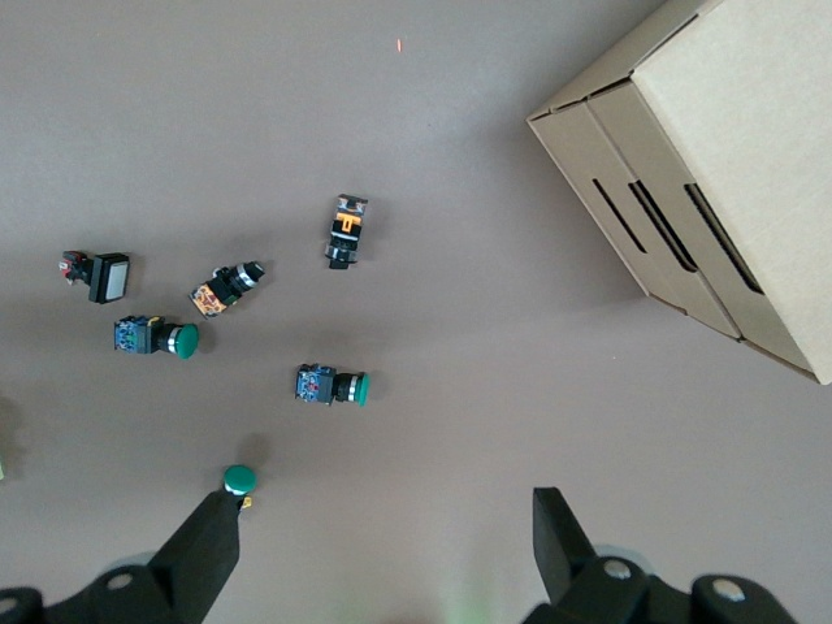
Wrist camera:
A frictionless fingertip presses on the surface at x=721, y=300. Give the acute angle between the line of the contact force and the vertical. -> 86°
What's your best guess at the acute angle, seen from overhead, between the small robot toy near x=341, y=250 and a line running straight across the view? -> 77°
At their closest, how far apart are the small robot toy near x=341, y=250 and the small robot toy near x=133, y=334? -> 0.163 m
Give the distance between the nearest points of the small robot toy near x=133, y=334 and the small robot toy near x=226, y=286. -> 0.017 m
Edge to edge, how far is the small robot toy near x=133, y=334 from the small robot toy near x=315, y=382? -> 0.111 m
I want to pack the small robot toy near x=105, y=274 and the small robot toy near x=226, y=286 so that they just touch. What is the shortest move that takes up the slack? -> 0.075 m
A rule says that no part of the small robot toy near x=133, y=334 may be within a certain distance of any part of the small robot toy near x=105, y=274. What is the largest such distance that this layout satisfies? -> 0.021 m
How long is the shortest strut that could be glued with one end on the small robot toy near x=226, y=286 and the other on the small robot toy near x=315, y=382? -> 0.100 m
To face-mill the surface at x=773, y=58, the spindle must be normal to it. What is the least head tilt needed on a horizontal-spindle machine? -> 89°
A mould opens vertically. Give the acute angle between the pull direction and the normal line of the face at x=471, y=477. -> 0°
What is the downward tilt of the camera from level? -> 74°
